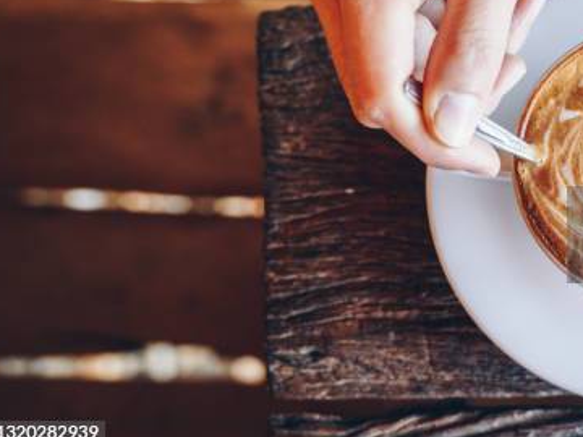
What's the range from the camera to the metal spoon? I need it in mm. Answer in JSON.

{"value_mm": 438}

